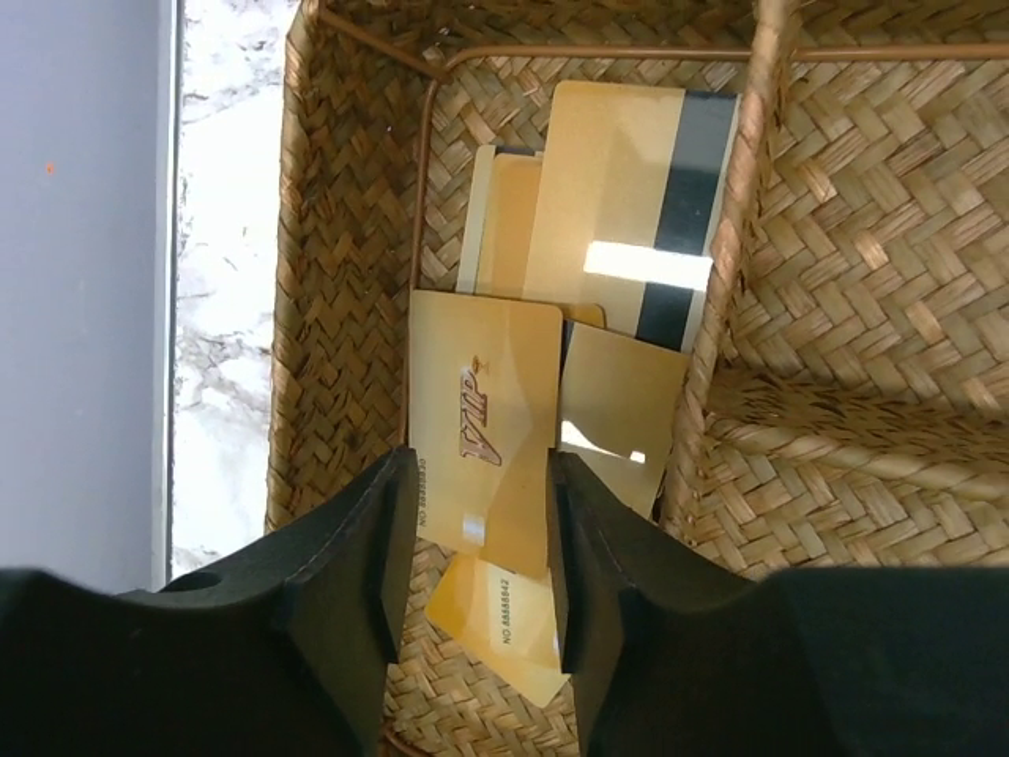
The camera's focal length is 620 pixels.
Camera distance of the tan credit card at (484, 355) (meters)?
0.188 meters
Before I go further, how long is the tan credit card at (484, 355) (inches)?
3.3 inches
